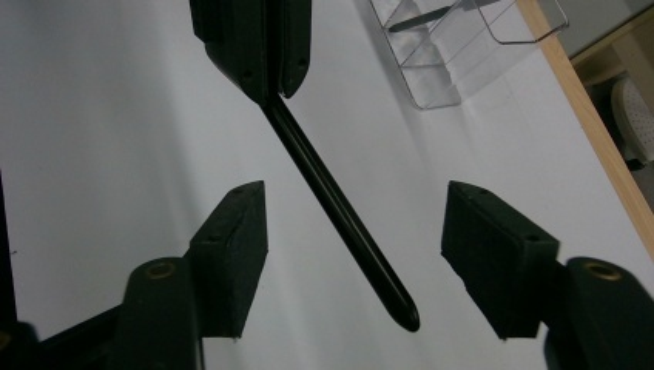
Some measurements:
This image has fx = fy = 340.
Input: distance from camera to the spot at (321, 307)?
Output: The camera depth at the spot at (321, 307) is 20.3 centimetres.
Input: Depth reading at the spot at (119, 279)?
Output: From the lens, the spot at (119, 279) is about 16.9 centimetres away.
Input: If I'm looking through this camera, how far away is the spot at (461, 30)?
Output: The camera is separated from the spot at (461, 30) by 23.0 centimetres.
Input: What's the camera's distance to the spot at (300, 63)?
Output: The distance between the camera and the spot at (300, 63) comes out to 10.3 centimetres.
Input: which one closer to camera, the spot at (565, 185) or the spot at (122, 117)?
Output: When the spot at (565, 185) and the spot at (122, 117) are compared by distance to the camera, the closer is the spot at (122, 117).
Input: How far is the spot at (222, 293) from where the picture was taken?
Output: The camera depth at the spot at (222, 293) is 7.0 centimetres.
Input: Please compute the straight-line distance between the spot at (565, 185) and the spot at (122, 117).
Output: Going straight from the spot at (565, 185) to the spot at (122, 117) covers 38.5 centimetres.
